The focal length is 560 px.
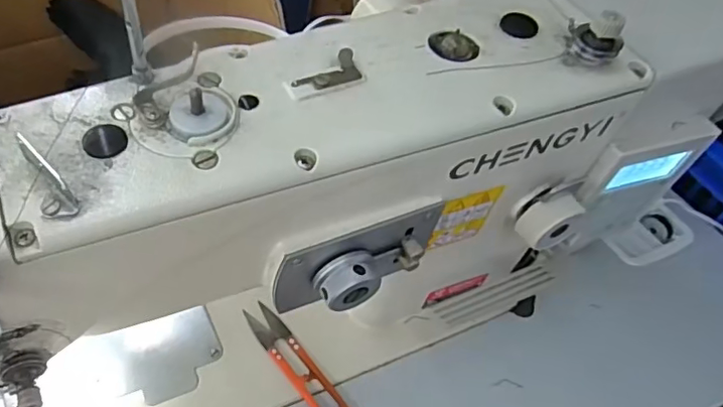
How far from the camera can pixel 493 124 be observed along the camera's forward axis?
30.9 centimetres

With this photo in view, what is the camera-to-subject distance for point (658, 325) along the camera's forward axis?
20.18 inches

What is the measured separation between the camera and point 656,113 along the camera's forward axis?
37.8 centimetres

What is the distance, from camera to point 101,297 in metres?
0.267

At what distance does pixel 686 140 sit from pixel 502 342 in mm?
191

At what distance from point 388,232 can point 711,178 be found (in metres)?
0.392

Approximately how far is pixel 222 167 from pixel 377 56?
11.1 cm

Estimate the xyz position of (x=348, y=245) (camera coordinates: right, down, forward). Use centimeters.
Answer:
(-1.0, 2.4, 33.1)

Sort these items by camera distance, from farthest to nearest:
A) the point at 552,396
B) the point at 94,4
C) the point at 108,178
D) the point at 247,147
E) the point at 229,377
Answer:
the point at 94,4 > the point at 552,396 > the point at 229,377 > the point at 247,147 > the point at 108,178

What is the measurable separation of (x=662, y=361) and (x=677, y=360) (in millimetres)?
12

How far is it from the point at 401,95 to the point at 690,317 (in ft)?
1.186

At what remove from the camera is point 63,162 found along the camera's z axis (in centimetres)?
23.4

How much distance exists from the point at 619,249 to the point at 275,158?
40.0 cm

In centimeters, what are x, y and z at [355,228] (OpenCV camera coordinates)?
(-0.5, 1.4, 31.7)

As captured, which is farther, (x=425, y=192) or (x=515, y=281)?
(x=515, y=281)

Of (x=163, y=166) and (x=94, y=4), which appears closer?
(x=163, y=166)

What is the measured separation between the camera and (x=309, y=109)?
0.926 feet

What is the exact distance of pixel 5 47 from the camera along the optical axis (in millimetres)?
1150

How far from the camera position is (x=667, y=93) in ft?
1.216

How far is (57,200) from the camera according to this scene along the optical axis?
0.724ft

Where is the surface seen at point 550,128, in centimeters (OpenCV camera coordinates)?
(9.9, -4.1, 33.6)

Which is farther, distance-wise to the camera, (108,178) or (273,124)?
(273,124)

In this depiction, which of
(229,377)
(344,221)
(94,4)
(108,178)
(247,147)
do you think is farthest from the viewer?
(94,4)
